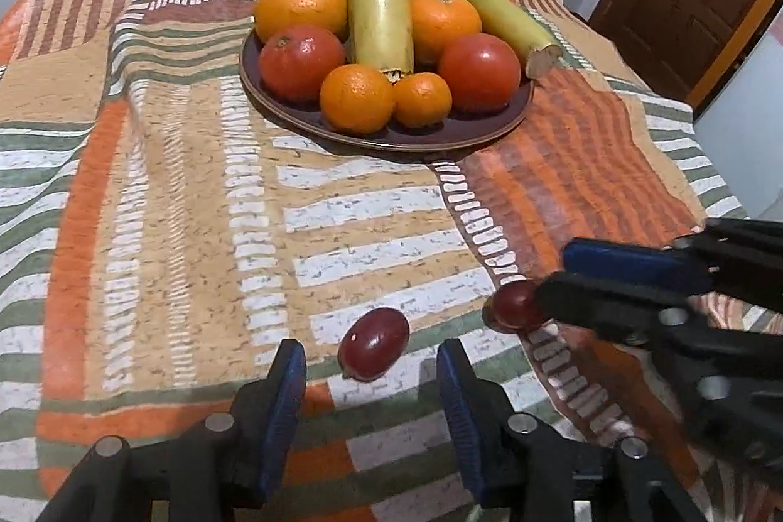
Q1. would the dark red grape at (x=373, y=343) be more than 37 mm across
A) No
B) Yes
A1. A) No

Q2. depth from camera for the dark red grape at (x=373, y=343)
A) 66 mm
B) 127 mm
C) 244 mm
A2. B) 127 mm

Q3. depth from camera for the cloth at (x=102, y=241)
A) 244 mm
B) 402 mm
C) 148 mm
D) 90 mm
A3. C) 148 mm

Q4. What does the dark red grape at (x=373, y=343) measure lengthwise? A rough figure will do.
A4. 28 mm

